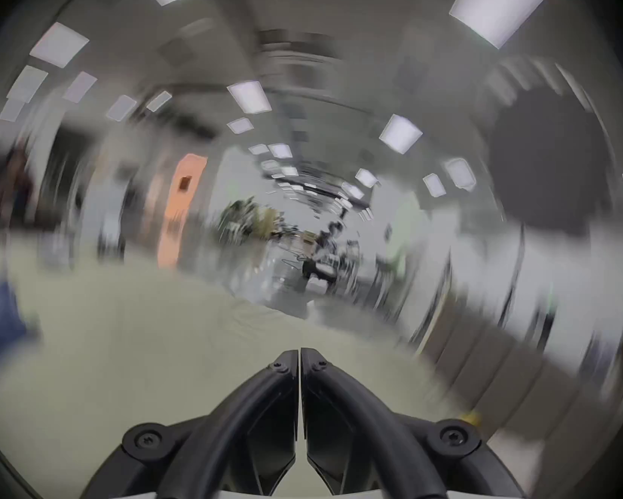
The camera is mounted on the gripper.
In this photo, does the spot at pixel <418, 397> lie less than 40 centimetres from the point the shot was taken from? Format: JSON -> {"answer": false}
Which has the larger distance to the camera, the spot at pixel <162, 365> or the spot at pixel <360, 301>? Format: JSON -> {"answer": "spot at pixel <360, 301>"}
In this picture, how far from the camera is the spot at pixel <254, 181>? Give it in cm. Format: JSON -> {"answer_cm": 655}
